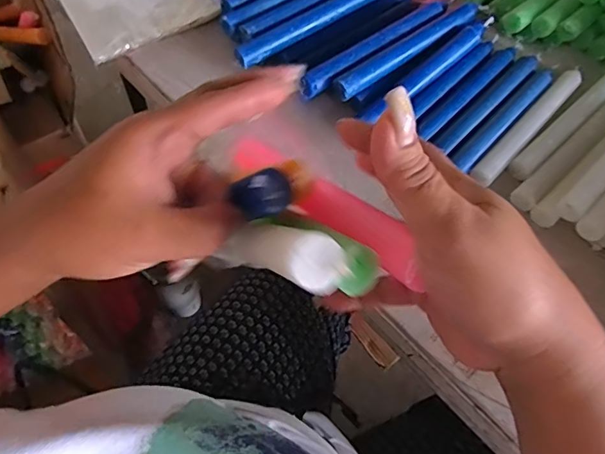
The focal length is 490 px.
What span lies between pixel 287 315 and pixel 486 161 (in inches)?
10.92

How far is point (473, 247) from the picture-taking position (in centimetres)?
17.5

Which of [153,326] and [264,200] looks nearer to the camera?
[264,200]

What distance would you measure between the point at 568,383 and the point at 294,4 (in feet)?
1.526

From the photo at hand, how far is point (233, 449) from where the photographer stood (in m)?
0.246

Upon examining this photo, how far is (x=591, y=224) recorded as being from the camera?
0.417m

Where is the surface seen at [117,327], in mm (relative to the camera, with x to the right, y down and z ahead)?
(-337, 184, 888)

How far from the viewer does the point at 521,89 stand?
1.670ft

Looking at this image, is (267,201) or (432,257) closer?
(432,257)

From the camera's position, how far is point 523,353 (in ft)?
0.596

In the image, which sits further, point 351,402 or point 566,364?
point 351,402

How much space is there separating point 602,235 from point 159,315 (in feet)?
2.440

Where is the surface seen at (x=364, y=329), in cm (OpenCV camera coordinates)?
(11.9, 19.8, 94.7)

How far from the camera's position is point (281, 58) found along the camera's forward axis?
1.671 ft

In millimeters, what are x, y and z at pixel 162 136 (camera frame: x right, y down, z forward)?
(-61, -40, 212)

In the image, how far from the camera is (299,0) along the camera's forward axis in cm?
52.4

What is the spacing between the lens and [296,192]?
0.854ft

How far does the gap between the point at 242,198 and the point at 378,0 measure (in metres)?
0.426

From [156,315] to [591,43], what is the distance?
79.9cm

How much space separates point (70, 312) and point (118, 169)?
0.735 m

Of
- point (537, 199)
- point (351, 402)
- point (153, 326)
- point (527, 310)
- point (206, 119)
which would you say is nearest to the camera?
point (527, 310)

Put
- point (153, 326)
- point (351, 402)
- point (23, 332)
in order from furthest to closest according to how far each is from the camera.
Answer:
point (351, 402)
point (153, 326)
point (23, 332)

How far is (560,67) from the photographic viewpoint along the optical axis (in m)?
0.547
